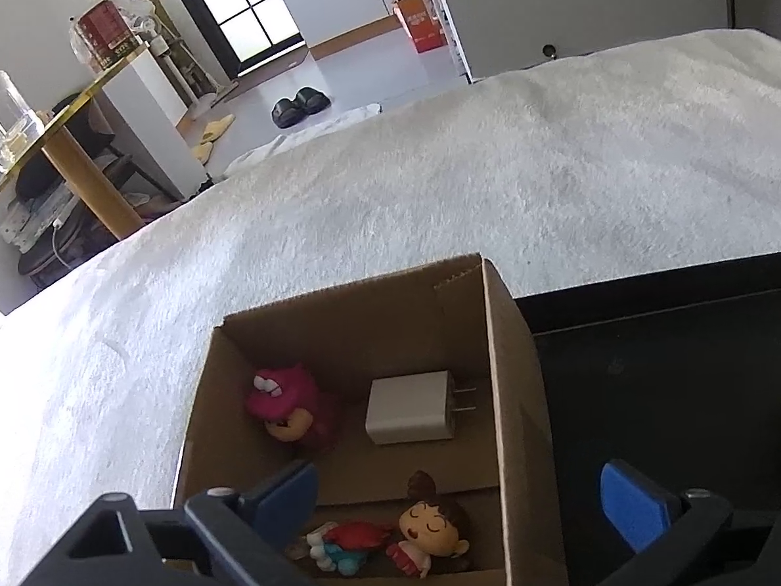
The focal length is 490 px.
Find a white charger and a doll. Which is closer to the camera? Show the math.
White charger: at (412, 416), depth ≈ 25.9 cm
Doll: at (431, 534), depth ≈ 21.6 cm
Compare the depths: 21.6 < 25.9
Closer to the camera: doll
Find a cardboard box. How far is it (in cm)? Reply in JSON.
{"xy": [507, 411], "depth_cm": 17.5}
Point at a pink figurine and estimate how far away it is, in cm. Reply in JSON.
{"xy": [292, 403], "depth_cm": 24.4}
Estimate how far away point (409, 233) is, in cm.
41.6
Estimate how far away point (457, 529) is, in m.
0.221
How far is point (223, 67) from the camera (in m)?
2.516
